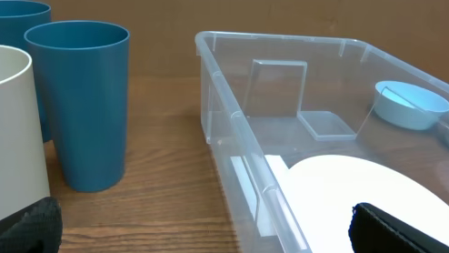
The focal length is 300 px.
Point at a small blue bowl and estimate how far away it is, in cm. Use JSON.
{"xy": [410, 106], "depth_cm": 37.0}
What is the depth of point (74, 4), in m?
0.529
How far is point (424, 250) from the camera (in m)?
0.065
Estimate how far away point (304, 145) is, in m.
0.435
